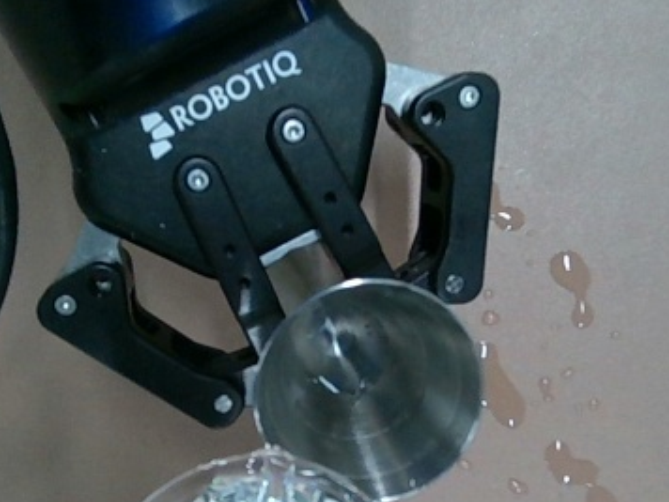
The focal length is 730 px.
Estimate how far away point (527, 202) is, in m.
0.26
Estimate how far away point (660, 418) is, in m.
0.27
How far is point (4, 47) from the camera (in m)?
0.26
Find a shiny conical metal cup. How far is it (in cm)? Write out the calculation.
Pixel: (369, 384)
Edge pixels: (274, 330), (472, 431)
Apparent size = sqrt((472 - 274)**2 + (431 - 330)**2) = 222 px
Physical size ~ 4.4 cm
Depth = focal length * physical size / apparent size = 730 * 4.4 / 222 = 14.5 cm
